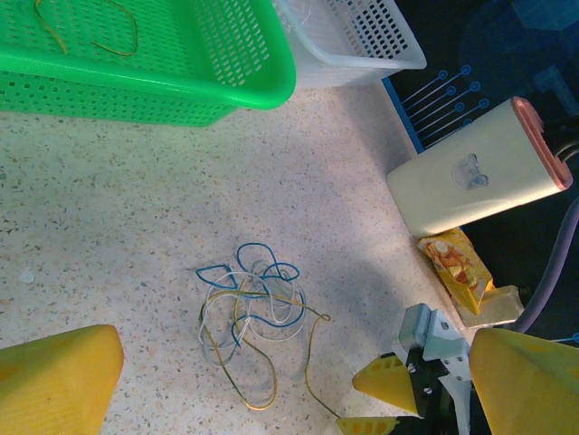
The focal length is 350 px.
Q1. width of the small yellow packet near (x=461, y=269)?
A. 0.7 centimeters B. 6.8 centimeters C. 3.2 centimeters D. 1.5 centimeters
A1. B

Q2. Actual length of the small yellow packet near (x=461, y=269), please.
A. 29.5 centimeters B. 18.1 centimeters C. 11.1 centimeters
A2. C

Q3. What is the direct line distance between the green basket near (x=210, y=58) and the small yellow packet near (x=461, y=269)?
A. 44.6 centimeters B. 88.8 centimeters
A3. A

